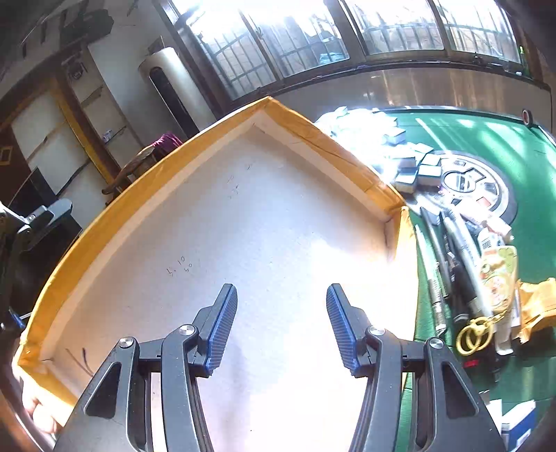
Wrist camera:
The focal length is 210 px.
Question: The shallow box located at (243, 223) and the tall white appliance located at (174, 87): which one is nearer to the camera?
Answer: The closer one is the shallow box.

Question: Would the surface at (285, 101) be more than 100 centimetres from the camera in this shot? Yes or no?
Answer: yes

Question: Find the distance between the shallow box located at (243, 223) and the tall white appliance located at (174, 87). Round it.
Answer: The distance is about 181 centimetres.

Question: Say the depth of the surface at (195, 334). Round it.
Answer: 7 centimetres from the camera.

Question: What's the range from the camera to the surface at (189, 84)? Round it.
Answer: 133 centimetres from the camera.

